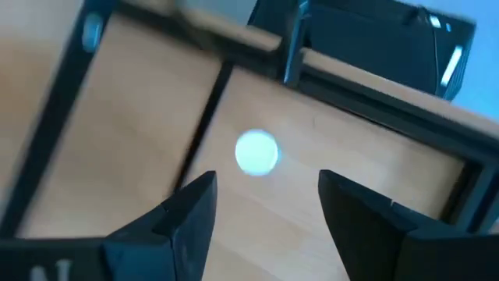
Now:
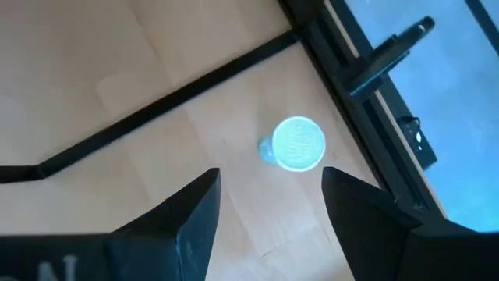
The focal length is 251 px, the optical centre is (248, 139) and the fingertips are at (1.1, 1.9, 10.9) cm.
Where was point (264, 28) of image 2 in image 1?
[206, 74]
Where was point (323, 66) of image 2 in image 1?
[260, 72]
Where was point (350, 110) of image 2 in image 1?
[300, 88]
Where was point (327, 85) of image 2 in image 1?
[274, 79]
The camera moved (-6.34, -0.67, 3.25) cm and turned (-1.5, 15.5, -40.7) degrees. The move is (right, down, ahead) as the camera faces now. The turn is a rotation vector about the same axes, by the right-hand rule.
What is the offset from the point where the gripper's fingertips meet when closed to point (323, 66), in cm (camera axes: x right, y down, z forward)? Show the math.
In image 1: (260, 72)
Lens distortion: small
Corrected for the turn = (260, 72) rotated by (1.5, -15.5, 40.7) degrees = (241, 67)
Disparity in x = 241 − 323 = -82 px
Pixels from centre = 241 − 248 = -7 px
Depth = (focal length × move right − pixels from centre × move ahead) ÷ disparity = (251 × (-6.34) − (-7) × 3.25) ÷ (-82) = (-1591.34 − (-22.75)) ÷ (-82) = -1568.59 ÷ (-82) = 19.1 cm
Right of the camera = (x − centre x) × depth ÷ focal length = (323 − 248) × 19.1 ÷ 251 = 5.7 cm
Down from the camera = (y − centre y) × depth ÷ focal length = (66 − 139) × 19.1 ÷ 251 = -5.6 cm
From the fingertips = (right, down, depth) − fingertips = (5.7, -5.6, 19.1) − (1.1, 1.9, 10.9) = (4.6, -7.5, 8.2) cm
Between the fingers? no
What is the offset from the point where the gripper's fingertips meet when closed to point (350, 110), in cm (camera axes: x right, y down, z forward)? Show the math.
In image 1: (300, 88)
Lens distortion: small
Corrected for the turn = (300, 88) rotated by (1.5, -15.5, 40.7) degrees = (259, 106)
Disparity in x = 259 − 350 = -91 px
Pixels from centre = 259 − 248 = 11 px
Depth = (focal length × move right − pixels from centre × move ahead) ÷ disparity = (251 × (-6.34) − 11 × 3.25) ÷ (-91) = (-1591.34 − 35.75) ÷ (-91) = -1627.09 ÷ (-91) = 17.9 cm
Right of the camera = (x − centre x) × depth ÷ focal length = (350 − 248) × 17.9 ÷ 251 = 7.3 cm
Down from the camera = (y − centre y) × depth ÷ focal length = (110 − 139) × 17.9 ÷ 251 = -2.1 cm
From the fingertips = (right, down, depth) − fingertips = (7.3, -2.1, 17.9) − (1.1, 1.9, 10.9) = (6.2, -4.0, 7.0) cm
Between the fingers? no
